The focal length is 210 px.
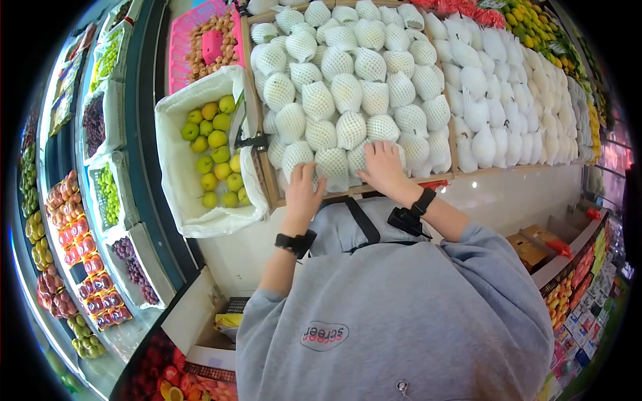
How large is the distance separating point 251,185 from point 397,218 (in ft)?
1.157

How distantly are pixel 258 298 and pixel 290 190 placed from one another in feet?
0.746

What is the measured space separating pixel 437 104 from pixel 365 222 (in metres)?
0.368

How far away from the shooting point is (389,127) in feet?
1.392

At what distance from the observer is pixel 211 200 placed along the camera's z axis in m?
0.675

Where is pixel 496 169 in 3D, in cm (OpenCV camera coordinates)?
(64.0, -17.6, 55.7)

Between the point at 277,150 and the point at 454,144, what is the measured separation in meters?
0.522

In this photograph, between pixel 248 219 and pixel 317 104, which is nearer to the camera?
pixel 317 104

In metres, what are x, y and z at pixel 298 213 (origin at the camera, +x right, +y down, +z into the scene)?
(-0.054, -0.006, 0.406)

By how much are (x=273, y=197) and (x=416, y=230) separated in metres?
0.387

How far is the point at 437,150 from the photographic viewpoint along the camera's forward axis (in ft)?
1.516

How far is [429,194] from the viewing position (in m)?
0.348

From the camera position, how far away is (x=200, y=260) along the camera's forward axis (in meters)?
1.327

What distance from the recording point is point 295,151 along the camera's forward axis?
0.458 meters

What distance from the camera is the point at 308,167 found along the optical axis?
0.413 metres

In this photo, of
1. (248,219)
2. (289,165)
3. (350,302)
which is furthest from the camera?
(248,219)

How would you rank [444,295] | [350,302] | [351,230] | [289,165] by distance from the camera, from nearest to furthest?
[444,295] → [350,302] → [351,230] → [289,165]

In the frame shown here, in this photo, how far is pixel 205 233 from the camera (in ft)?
1.754

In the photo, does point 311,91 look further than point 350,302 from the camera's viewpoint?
Yes

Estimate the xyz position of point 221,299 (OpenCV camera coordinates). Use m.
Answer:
(-0.906, 0.730, 1.524)

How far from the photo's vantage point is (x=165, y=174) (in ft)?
1.529

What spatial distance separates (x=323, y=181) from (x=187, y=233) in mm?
445

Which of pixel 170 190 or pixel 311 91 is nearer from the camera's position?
pixel 311 91
